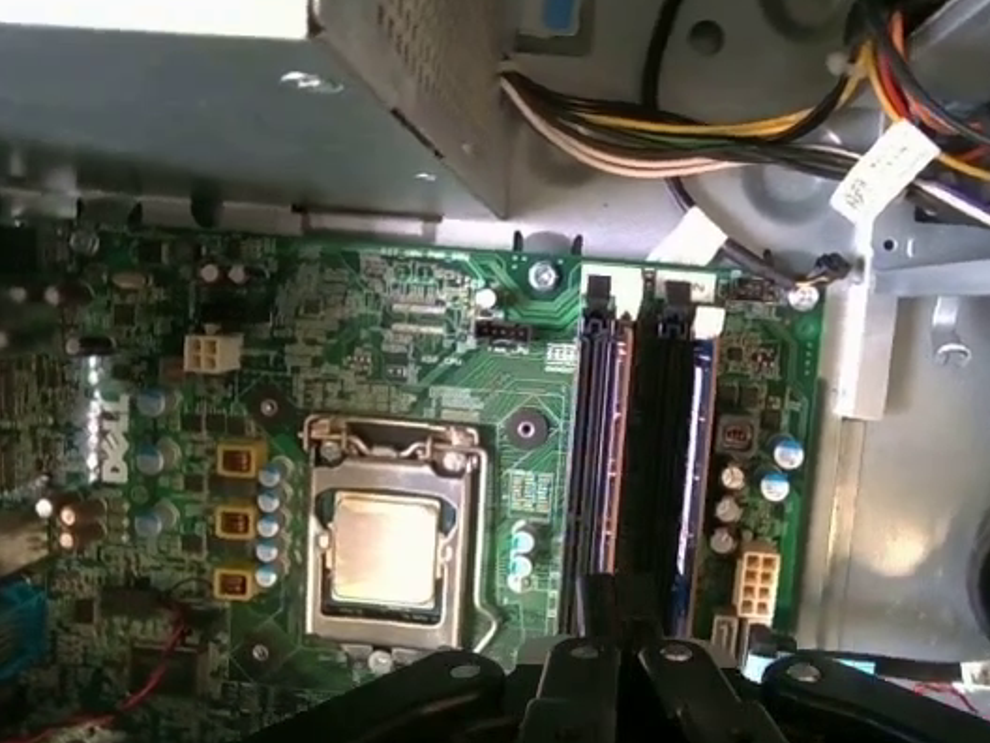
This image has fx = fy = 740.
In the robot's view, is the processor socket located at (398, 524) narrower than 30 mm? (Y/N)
N

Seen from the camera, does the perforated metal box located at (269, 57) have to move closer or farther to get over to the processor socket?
farther

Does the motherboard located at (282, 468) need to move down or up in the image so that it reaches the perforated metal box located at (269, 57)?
up

